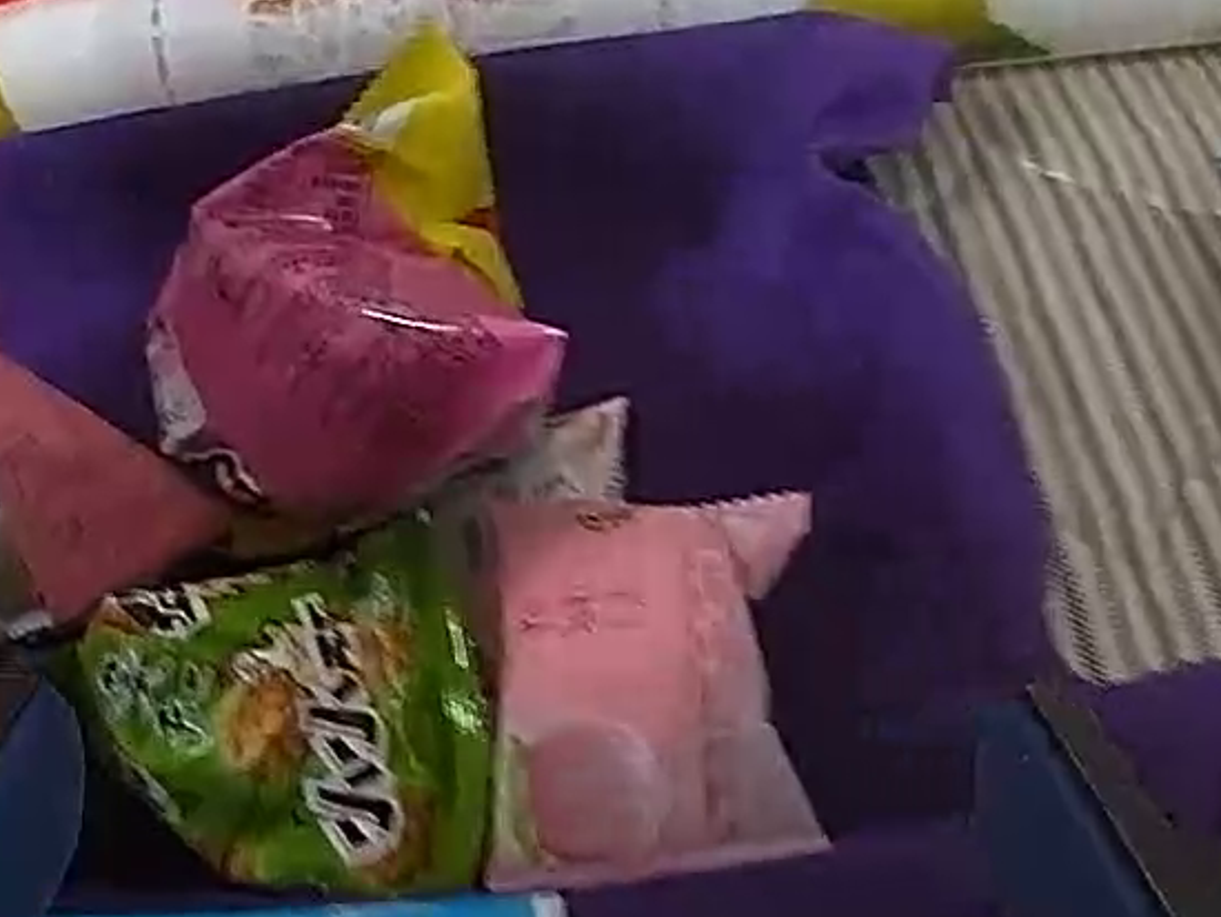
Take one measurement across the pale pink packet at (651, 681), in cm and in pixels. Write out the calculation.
Real size ≈ 4.3 cm
Edge pixels: (494, 688), (767, 676)
Size in pixels = √((767 − 494)² + (688 − 676)²) = 273 px
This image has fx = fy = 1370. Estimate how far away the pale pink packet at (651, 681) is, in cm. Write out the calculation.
Distance from the camera = focal length × real size / size in pixels = 1370 × 4.3 / 273 = 21.6 cm
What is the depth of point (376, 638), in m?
0.222
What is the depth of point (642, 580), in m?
0.214
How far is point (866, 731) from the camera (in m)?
0.210
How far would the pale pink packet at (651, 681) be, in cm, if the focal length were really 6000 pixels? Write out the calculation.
Distance from the camera = focal length × real size / size in pixels = 6000 × 4.3 / 273 = 94.5 cm
